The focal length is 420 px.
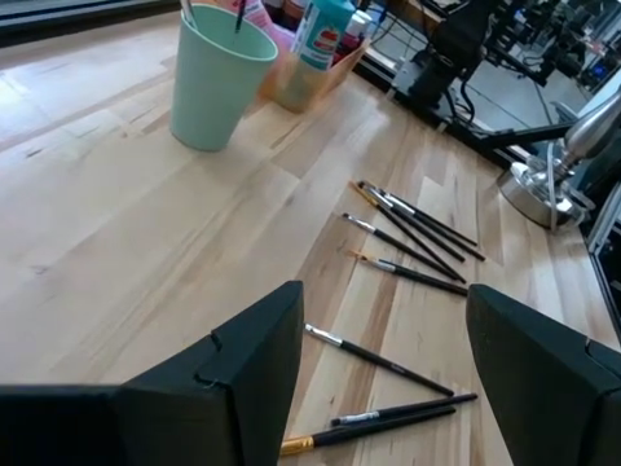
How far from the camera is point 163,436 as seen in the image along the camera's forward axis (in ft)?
0.14

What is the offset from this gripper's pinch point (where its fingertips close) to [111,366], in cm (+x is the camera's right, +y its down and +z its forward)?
(-13.1, 5.5, 13.6)

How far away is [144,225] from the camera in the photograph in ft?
1.05

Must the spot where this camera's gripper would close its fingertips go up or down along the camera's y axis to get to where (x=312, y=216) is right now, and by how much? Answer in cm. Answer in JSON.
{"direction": "up", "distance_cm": 3.6}

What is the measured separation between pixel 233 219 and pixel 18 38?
10.21 inches

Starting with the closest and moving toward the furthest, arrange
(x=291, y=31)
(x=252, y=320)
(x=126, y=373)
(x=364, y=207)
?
1. (x=252, y=320)
2. (x=126, y=373)
3. (x=364, y=207)
4. (x=291, y=31)

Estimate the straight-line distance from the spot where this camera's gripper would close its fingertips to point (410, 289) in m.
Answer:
0.30

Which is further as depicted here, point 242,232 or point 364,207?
point 364,207

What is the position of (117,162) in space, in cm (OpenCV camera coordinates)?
(-15.5, -5.7, 35.4)

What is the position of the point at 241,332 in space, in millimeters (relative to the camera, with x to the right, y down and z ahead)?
(-12, 18, 78)

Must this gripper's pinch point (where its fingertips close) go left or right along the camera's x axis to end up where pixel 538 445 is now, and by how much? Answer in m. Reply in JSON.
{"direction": "right", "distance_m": 0.020}

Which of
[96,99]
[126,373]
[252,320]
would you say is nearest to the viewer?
[252,320]

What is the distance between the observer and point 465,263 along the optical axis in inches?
18.73

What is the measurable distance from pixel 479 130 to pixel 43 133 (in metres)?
0.68

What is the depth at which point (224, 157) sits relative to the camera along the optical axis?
0.42 metres

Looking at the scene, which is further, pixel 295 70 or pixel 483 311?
pixel 295 70

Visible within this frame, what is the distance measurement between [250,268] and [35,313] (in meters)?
0.14

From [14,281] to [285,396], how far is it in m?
0.23

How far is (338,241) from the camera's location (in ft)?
1.32

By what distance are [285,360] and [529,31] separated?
8.715 ft

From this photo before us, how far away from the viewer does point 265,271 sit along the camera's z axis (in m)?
0.34

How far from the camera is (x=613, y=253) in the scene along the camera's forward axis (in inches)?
30.00

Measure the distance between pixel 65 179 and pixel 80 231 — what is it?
0.05 metres

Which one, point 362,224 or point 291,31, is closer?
point 362,224

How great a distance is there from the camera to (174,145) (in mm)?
398

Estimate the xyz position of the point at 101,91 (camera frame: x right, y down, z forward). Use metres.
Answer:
(-0.193, -0.132, 0.408)

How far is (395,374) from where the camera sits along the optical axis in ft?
1.05
